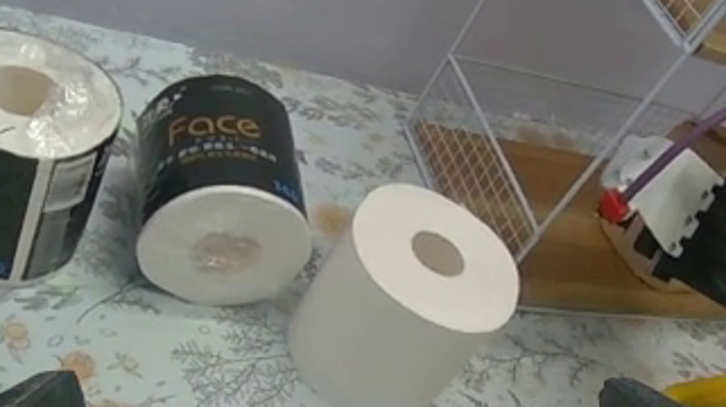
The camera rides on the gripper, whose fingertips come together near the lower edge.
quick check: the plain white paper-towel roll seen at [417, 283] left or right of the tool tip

Right.

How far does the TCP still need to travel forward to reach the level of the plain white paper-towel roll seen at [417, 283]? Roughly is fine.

9 inches.

